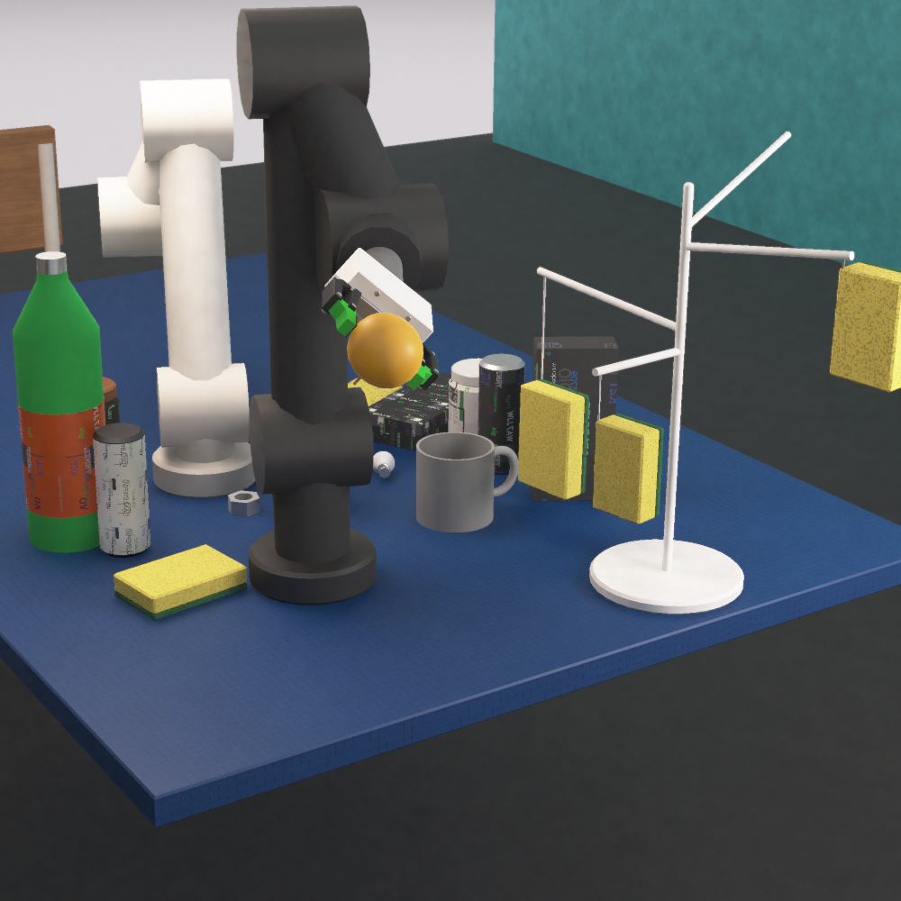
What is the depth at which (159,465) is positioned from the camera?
2.094 m

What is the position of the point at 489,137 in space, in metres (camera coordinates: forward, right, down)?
(7.404, 0.157, -1.254)

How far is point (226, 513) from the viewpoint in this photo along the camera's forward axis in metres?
2.050

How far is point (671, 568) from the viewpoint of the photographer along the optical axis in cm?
189.4

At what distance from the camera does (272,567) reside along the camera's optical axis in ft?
6.028

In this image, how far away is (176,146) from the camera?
6.727ft

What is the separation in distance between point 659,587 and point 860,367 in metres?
0.329

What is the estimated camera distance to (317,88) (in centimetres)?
167.0

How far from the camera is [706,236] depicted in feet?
19.656

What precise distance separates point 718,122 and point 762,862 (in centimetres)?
383.0

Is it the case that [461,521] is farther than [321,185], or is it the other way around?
[461,521]

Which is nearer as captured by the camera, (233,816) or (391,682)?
(391,682)

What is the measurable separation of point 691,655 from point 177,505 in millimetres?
1450

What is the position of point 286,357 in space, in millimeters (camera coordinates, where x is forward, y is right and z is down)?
(1774, -157, -90)

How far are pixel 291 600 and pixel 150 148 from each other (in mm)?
556

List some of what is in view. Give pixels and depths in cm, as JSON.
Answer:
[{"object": "can", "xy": [122, 489], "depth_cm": 190.6}, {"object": "sponge", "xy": [553, 438], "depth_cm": 191.5}]

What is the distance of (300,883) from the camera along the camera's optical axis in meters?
2.625

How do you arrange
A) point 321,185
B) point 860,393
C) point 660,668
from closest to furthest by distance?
point 321,185
point 660,668
point 860,393
